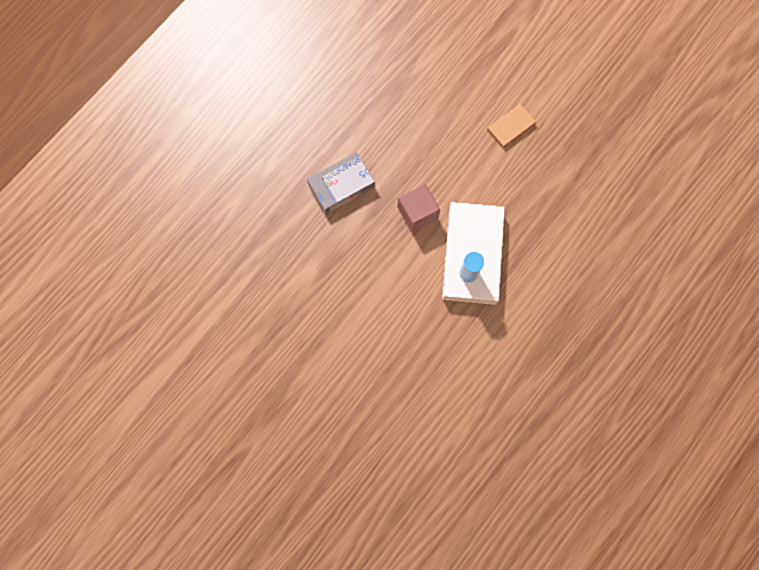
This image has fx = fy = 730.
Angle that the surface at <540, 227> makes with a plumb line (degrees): 90
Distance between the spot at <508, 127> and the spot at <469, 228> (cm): 14.0
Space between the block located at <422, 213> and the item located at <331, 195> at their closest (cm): 3.6
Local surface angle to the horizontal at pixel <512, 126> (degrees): 0
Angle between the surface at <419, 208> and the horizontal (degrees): 0
